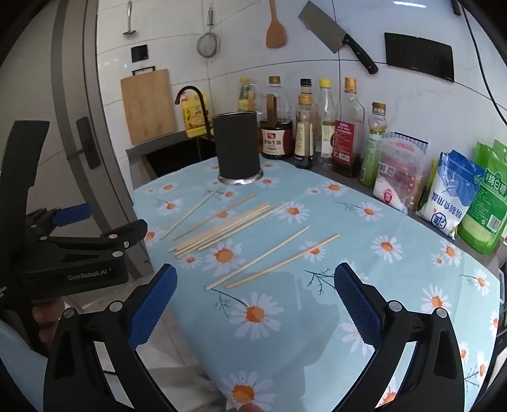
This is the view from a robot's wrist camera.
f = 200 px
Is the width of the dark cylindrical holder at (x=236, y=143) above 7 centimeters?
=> yes
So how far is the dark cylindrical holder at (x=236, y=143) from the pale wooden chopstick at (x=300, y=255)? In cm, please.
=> approximately 27.9 centimeters
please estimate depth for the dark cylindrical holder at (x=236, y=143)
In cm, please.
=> approximately 41.8 centimeters
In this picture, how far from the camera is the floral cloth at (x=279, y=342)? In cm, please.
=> approximately 17.3 centimeters
